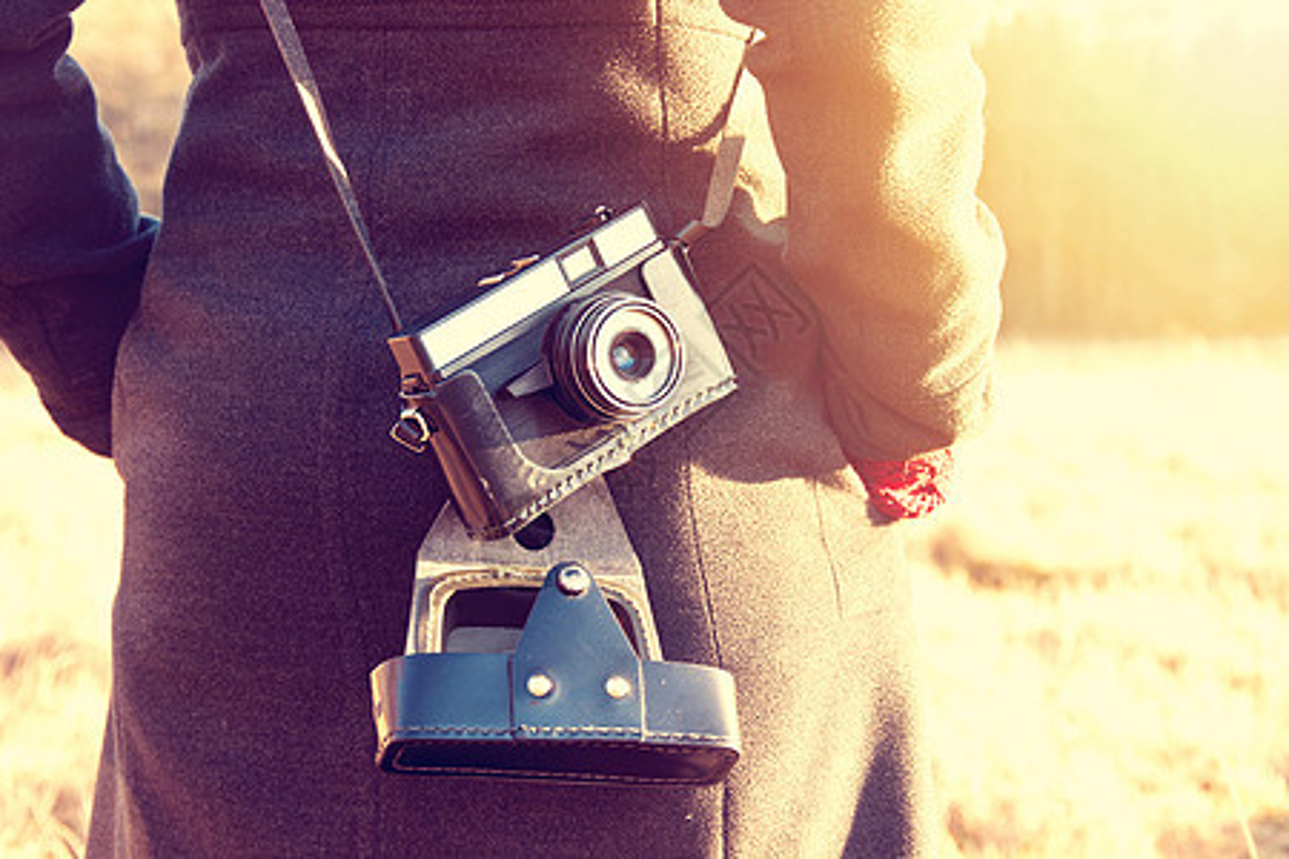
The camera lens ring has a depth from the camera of 84.6 cm.
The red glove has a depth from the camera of 91.9 cm.
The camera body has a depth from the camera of 84.1 cm.
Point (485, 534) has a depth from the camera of 82.7 cm.
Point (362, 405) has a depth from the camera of 85.7 cm.
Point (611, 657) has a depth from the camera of 81.3 cm.
